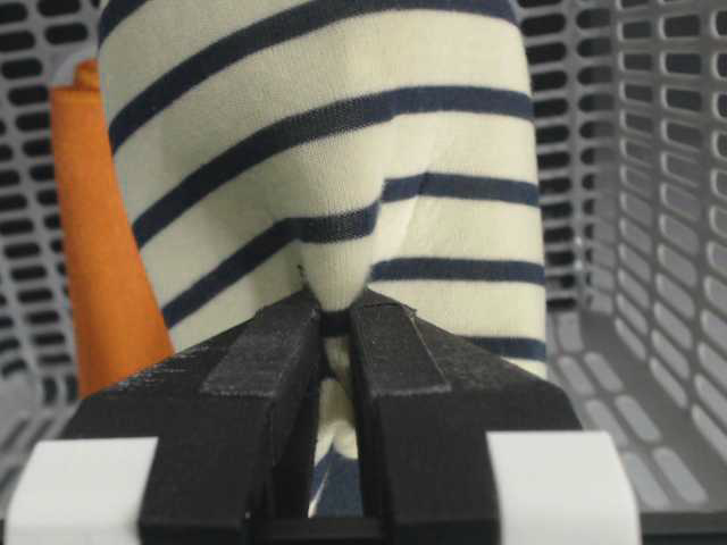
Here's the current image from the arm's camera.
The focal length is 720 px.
Q1. checking depth order, the surface at (x=89, y=286) or the surface at (x=28, y=430) nearer the camera?
A1. the surface at (x=89, y=286)

Q2. What distance separates the surface at (x=88, y=226) from the surface at (x=28, y=430)?
A2. 7.2 inches

Q3. Pick the nearer of the surface at (x=717, y=202) and the surface at (x=590, y=402).
A3. the surface at (x=717, y=202)

Q4. How far apart, point to point, are the surface at (x=142, y=299) and the surface at (x=590, y=402)?
A4. 9.3 inches

Q5. Estimate, in the real 3D scene, the distance from the surface at (x=89, y=286) to the surface at (x=717, y=202).
A5. 10.9 inches

